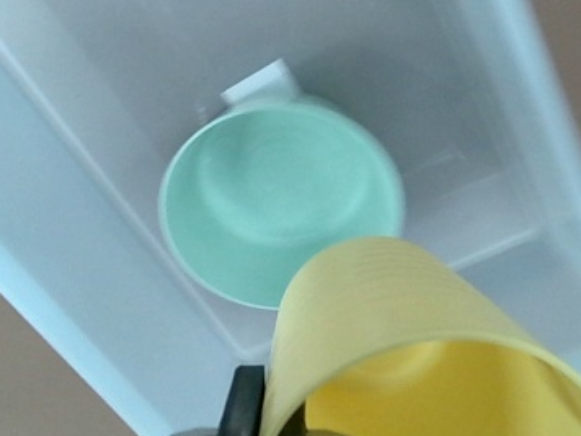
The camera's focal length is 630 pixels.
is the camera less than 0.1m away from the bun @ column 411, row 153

I can't tell, because I don't see any bun.

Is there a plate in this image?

no

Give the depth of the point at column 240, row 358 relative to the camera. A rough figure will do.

~0.43m

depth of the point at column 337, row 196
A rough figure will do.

~0.35m

